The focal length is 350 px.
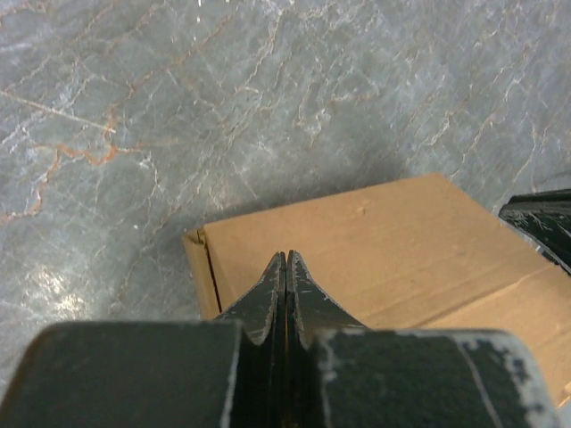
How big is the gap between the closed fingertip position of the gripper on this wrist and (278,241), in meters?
0.03

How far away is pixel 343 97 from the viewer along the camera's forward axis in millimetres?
274

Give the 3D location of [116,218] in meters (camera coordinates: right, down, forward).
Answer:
(-0.103, 0.002, 0.206)

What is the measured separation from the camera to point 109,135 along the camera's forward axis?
0.667 ft

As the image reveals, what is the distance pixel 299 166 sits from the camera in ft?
0.85

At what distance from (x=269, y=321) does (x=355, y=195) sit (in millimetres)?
142

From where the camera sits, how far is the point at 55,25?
0.19m

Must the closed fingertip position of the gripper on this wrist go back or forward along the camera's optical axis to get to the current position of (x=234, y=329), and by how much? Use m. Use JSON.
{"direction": "back", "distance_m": 0.107}

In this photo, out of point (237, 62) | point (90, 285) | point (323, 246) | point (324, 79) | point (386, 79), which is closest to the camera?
point (323, 246)

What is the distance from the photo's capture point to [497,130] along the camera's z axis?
357 millimetres

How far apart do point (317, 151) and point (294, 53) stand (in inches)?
2.85

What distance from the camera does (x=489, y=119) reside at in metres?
0.35

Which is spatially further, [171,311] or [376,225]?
[171,311]

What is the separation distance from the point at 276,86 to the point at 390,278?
15.8 cm

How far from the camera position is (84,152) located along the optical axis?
0.650 ft

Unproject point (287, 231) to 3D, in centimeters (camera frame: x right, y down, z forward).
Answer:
(-0.2, 0.9, 18.1)

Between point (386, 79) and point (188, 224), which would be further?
point (386, 79)

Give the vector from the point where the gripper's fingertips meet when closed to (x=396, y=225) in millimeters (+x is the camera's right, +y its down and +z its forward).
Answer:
(62, -14, 48)

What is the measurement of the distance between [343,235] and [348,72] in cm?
15.5

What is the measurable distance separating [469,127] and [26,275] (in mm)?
371

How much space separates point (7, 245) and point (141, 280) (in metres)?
0.07

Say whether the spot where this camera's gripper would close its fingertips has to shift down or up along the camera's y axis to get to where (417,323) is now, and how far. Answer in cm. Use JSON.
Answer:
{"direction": "down", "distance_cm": 3.0}

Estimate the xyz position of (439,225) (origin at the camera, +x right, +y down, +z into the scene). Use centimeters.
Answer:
(8.6, 0.6, 20.3)

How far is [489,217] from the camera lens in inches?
8.49

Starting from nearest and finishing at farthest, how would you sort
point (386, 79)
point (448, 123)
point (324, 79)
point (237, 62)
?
point (237, 62) < point (324, 79) < point (386, 79) < point (448, 123)

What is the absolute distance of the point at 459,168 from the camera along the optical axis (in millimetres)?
333
